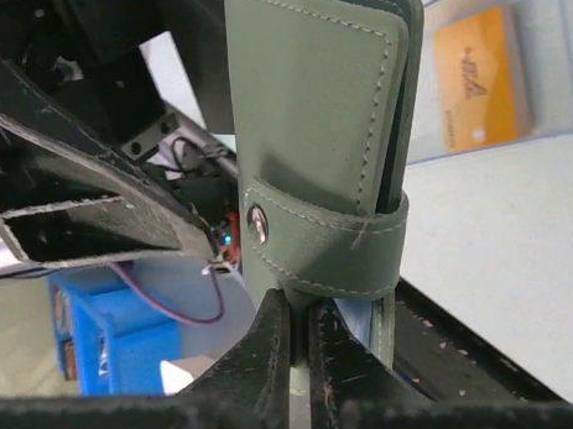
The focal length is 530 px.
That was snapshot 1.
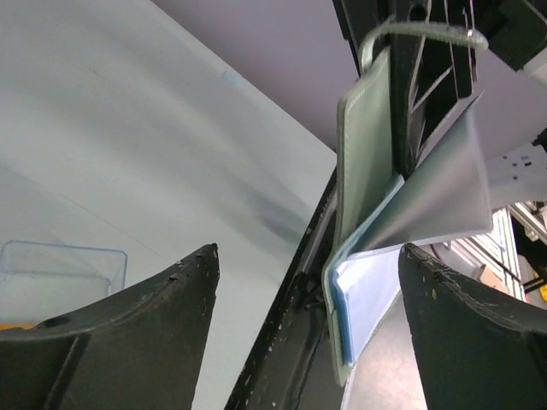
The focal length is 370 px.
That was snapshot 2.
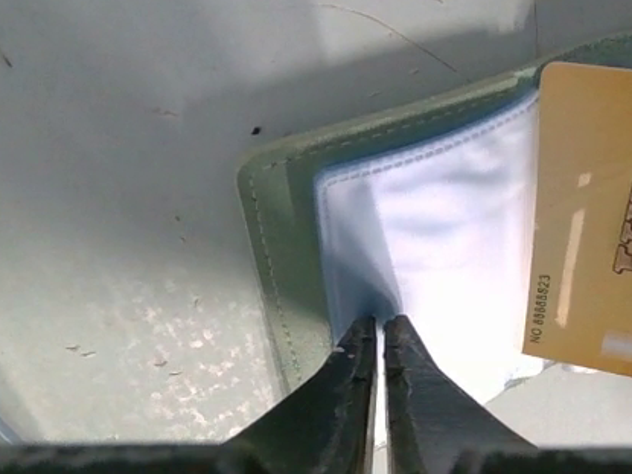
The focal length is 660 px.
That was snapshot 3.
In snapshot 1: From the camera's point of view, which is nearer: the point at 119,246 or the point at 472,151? the point at 119,246
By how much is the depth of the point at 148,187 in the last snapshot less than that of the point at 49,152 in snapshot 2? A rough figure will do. 34 centimetres
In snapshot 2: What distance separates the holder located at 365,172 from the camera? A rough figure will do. roughly 15 centimetres
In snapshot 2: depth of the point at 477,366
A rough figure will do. roughly 7 centimetres
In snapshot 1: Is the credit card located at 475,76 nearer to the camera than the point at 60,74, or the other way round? the point at 60,74
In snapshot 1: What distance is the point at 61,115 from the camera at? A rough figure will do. roughly 17 centimetres
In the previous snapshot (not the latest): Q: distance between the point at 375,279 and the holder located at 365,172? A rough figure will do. roughly 6 centimetres
